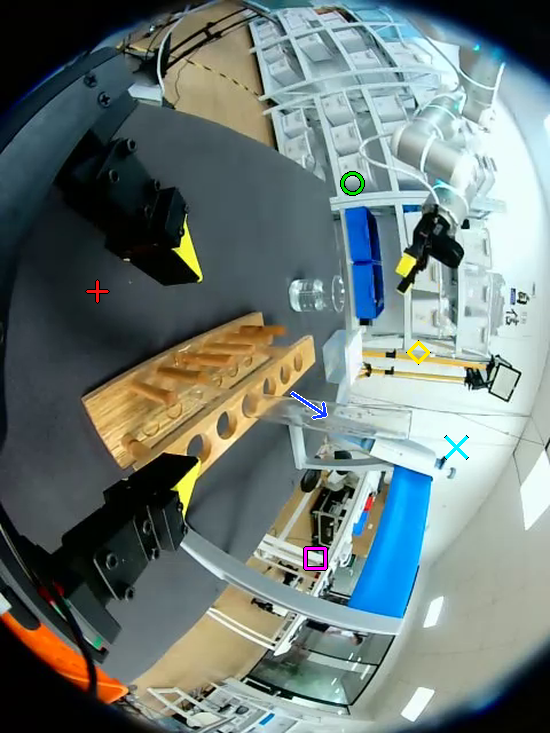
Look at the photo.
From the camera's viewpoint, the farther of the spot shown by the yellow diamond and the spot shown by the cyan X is the spot shown by the cyan X.
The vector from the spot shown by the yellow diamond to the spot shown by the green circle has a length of 140 centimeters.
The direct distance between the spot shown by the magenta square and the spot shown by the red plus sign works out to 187 centimeters.
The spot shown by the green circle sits 138 centimeters from the camera.
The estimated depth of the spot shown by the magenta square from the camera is 133 centimeters.
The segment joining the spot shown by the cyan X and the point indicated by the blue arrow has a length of 310 centimeters.
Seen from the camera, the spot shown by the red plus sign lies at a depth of 14 centimeters.
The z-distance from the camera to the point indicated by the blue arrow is 16 centimeters.
